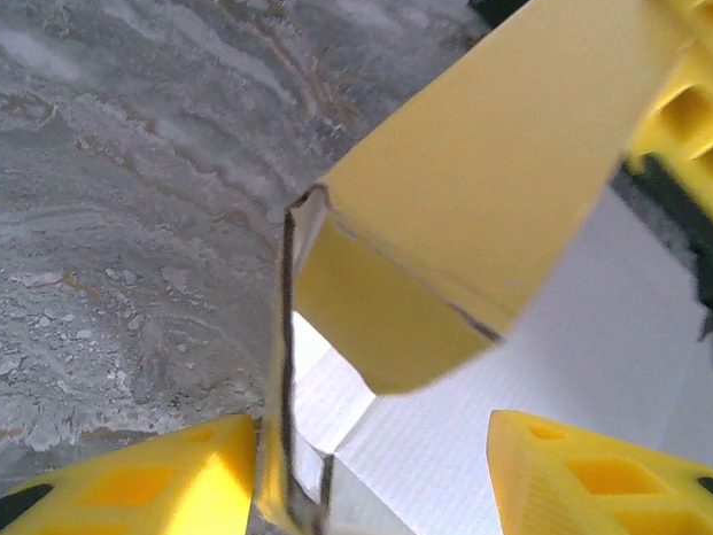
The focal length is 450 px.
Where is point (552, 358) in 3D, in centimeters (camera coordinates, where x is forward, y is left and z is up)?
(22.0, -9.7, -4.5)

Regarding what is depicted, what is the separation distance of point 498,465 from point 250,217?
5.36 inches

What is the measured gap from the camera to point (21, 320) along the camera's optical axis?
0.148 metres

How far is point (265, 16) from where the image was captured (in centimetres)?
21.9

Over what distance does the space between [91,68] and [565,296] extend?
0.243 m

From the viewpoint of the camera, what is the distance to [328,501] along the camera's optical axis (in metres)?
0.164

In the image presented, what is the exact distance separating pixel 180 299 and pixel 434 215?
0.135 m

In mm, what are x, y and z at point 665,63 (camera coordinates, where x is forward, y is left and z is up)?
(83, -58, 38)

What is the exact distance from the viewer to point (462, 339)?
54mm

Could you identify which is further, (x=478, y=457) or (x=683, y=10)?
(x=478, y=457)

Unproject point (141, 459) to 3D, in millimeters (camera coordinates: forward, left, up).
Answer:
(72, 34, -31)

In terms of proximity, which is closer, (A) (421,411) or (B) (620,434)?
(A) (421,411)

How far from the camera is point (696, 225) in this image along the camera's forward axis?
0.106 meters

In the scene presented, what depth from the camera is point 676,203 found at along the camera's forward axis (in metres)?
0.106

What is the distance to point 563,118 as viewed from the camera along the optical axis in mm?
68

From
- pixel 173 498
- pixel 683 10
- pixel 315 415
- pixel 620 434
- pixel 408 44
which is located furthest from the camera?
pixel 408 44

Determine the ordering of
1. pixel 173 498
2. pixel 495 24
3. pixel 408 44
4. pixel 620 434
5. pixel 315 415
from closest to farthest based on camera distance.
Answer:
pixel 173 498 < pixel 315 415 < pixel 620 434 < pixel 408 44 < pixel 495 24

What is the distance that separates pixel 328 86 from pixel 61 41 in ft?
0.367

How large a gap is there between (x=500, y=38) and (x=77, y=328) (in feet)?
0.506

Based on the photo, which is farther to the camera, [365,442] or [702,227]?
[365,442]

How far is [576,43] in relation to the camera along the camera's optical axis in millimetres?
78

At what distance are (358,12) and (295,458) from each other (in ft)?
0.732

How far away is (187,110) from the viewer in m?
0.190
